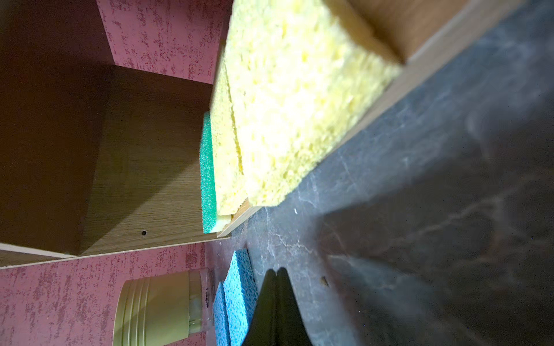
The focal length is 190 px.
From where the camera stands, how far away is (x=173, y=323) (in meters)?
0.343

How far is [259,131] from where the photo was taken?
3.30 inches

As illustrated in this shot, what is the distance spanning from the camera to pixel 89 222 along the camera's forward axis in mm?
211

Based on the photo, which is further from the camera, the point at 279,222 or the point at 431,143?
the point at 279,222

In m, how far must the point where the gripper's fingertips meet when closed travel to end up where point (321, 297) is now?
0.030

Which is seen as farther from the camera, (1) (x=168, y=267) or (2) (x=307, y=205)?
(1) (x=168, y=267)

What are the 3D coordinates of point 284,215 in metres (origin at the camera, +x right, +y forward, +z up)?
(0.008, 0.138, -0.031)

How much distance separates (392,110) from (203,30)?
46.2 cm

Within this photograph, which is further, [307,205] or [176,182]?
[176,182]

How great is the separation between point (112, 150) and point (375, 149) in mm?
298

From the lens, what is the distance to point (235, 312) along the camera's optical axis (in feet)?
0.648

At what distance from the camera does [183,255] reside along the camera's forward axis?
0.575 m

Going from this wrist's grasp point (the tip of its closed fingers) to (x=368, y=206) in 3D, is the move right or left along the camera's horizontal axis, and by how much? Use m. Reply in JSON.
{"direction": "right", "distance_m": 0.039}

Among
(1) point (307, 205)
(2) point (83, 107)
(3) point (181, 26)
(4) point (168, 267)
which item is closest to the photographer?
(1) point (307, 205)

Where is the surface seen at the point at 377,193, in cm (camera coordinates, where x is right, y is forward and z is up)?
(3.9, 7.3, -0.9)

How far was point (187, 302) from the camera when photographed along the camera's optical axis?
36.0cm

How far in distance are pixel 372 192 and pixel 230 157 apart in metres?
0.089

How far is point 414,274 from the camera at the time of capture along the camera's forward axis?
0.200ft

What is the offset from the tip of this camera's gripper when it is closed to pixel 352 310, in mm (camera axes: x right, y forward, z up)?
(35, -12, -6)

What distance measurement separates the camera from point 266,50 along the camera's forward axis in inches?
3.03

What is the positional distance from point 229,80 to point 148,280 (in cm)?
40.7

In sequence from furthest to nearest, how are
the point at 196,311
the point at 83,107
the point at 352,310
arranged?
1. the point at 196,311
2. the point at 83,107
3. the point at 352,310

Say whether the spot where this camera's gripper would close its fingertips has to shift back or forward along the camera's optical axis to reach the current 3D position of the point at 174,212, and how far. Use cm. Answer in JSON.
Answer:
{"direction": "forward", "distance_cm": 15.1}

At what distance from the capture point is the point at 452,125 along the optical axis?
5.3cm

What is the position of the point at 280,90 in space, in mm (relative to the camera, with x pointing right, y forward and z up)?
(3, 68, 26)

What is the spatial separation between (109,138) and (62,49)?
99 mm
